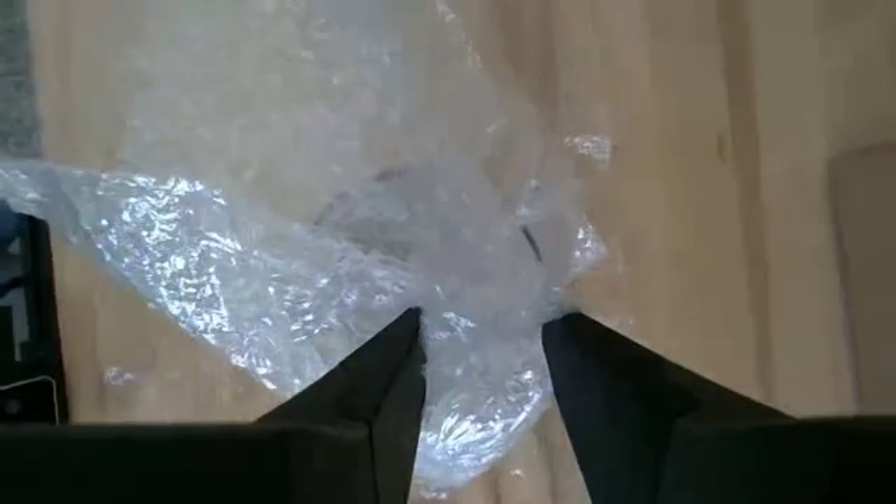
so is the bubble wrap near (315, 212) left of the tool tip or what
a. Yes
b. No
a.
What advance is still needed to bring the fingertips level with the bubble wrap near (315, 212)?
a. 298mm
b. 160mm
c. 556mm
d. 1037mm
b.
